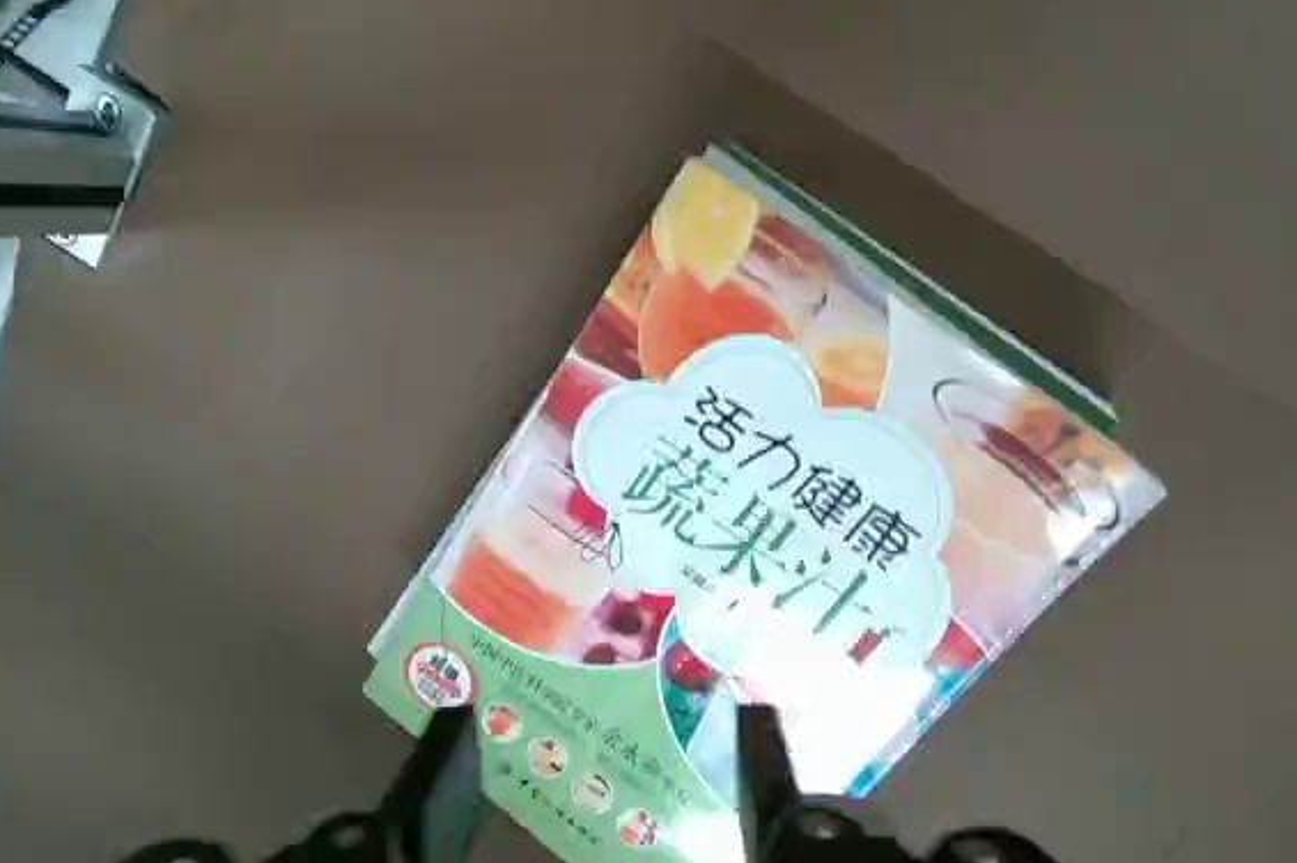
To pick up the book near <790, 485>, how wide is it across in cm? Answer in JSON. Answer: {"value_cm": 17.6}
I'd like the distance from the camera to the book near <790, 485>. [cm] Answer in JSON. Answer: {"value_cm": 29.4}
